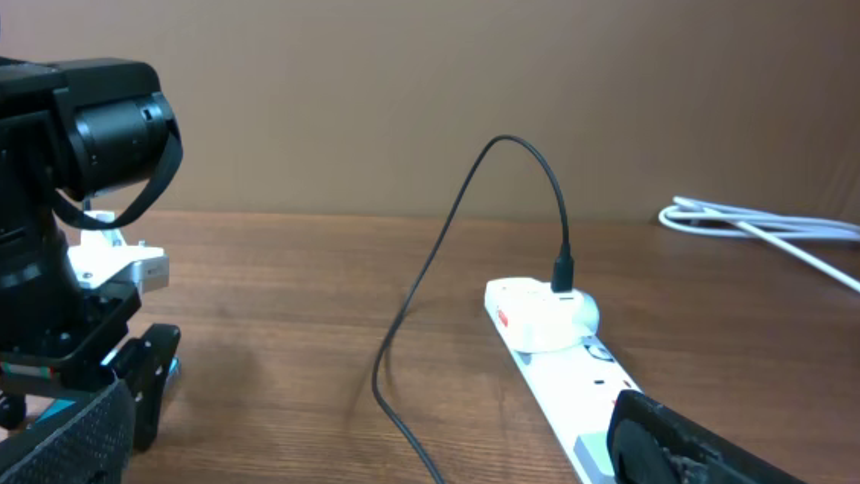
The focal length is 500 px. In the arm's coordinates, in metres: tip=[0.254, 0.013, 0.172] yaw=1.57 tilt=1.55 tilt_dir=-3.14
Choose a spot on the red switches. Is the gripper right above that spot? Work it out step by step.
Red switches: pixel (502, 318)
Where the gripper would land: below the picture
Error right in the picture ~ 0.099 m
Error up in the picture ~ 0.250 m
Picture right, in the arm's axes = (cos(yaw), sin(yaw)) = (cos(1.57), sin(1.57)) = (0.001, 1.000)
Picture up, in the arm's axes = (-sin(yaw), cos(yaw)) = (-1.000, 0.001)
Move = error right * picture right + error up * picture up = 0.099 * (0.001, 1.000) + 0.250 * (-1.000, 0.001) = (-0.250, 0.099) m
Target = tip + move = (0.254, 0.013) + (-0.250, 0.099) = (0.004, 0.112) m
Length of the move = sqrt((-0.250)**2 + 0.099**2) = 0.269 m
Lined up (within 0.02 m)? 0.269 >= 0.02, so no
